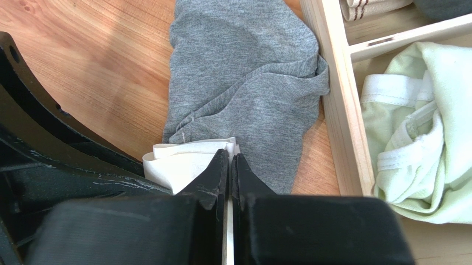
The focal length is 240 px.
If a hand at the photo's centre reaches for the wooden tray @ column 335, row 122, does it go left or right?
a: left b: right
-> b: right
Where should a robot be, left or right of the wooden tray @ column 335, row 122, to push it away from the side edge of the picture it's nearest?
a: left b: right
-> b: right
